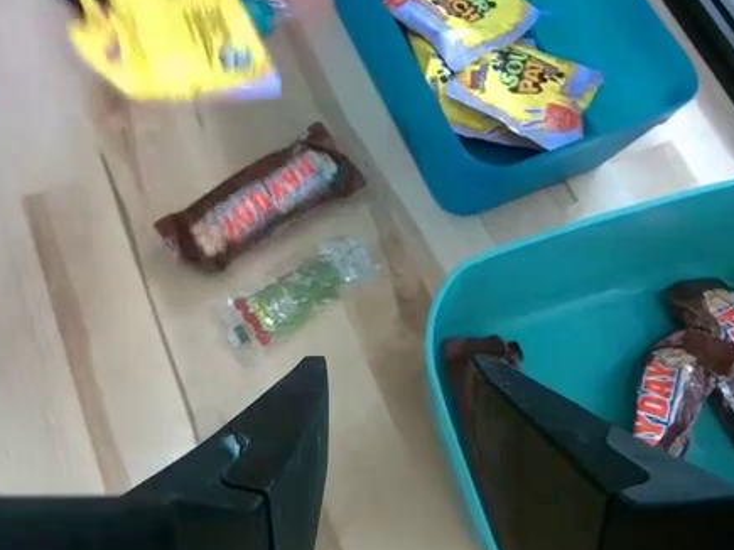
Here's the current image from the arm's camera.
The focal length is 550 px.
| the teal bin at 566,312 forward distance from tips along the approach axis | 163 mm |
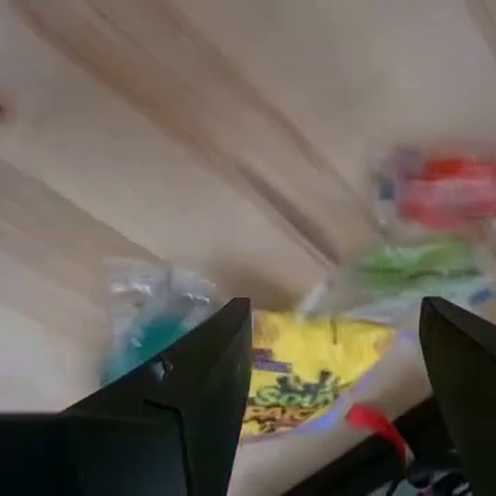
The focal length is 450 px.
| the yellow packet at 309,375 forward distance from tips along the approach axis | 36 mm |
